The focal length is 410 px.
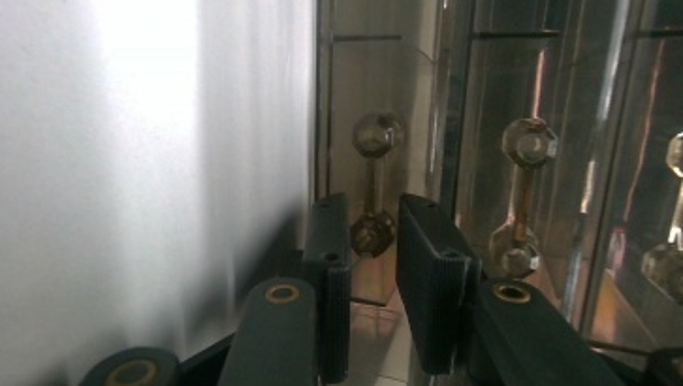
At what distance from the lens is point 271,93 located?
7.4cm

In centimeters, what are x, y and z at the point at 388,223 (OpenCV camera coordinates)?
(1.1, 0.7, 9.4)

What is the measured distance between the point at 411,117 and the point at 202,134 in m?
0.048

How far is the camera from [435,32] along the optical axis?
0.280ft

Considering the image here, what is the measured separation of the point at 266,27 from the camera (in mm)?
70

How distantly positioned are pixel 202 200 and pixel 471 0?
6.5 cm

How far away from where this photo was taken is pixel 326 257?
0.238ft

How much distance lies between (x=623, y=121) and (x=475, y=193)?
30 millimetres

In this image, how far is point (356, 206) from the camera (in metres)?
0.096

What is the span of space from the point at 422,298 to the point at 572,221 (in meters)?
0.036

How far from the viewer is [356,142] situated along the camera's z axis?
0.090 meters

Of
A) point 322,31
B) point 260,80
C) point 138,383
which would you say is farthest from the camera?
point 322,31

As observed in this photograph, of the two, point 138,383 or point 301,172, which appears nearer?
point 138,383

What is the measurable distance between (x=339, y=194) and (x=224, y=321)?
0.125ft

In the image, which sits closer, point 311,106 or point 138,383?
point 138,383

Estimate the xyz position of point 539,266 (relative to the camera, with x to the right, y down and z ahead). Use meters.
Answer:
(0.042, 0.016, 0.088)

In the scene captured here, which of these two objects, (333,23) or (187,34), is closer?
(187,34)

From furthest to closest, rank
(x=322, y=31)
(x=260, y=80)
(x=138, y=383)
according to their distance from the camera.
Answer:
(x=322, y=31), (x=260, y=80), (x=138, y=383)

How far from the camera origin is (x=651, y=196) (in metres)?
0.079

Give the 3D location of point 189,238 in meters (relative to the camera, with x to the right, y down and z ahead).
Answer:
(-0.024, 0.007, 0.064)

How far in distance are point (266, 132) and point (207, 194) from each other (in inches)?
0.71

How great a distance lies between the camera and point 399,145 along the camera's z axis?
9.1 cm

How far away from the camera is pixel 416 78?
88 millimetres
